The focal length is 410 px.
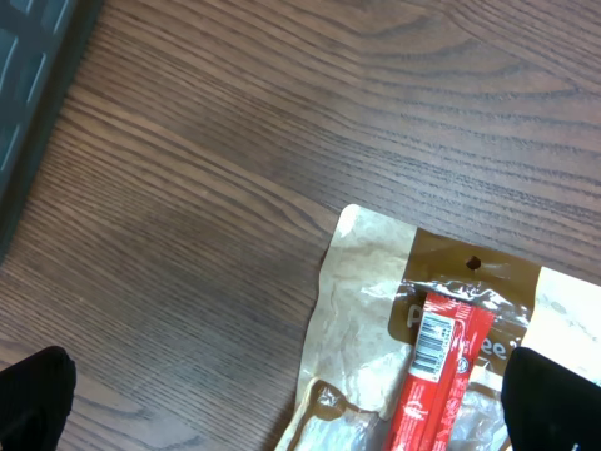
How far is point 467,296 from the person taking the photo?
0.222 meters

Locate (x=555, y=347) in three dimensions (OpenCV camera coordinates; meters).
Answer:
(0.136, 0.065, 0.222)

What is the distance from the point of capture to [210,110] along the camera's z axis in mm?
237

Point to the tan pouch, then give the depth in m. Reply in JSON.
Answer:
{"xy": [368, 301], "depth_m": 0.237}

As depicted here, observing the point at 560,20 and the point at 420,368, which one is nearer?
the point at 420,368

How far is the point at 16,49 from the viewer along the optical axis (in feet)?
0.555

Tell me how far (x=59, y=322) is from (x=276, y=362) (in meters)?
0.138

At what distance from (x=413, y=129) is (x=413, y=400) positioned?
146 millimetres

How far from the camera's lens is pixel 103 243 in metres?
0.243

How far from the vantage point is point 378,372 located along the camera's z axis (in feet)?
0.772

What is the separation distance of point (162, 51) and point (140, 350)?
0.180 metres

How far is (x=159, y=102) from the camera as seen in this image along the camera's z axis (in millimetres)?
237

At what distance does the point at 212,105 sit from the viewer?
0.776ft

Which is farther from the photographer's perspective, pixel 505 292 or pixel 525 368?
pixel 505 292

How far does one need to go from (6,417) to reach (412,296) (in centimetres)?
19.9

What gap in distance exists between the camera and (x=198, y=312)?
0.244 metres

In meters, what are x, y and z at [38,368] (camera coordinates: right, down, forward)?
(-0.051, 0.028, 0.076)

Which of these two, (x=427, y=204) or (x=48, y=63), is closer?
(x=48, y=63)
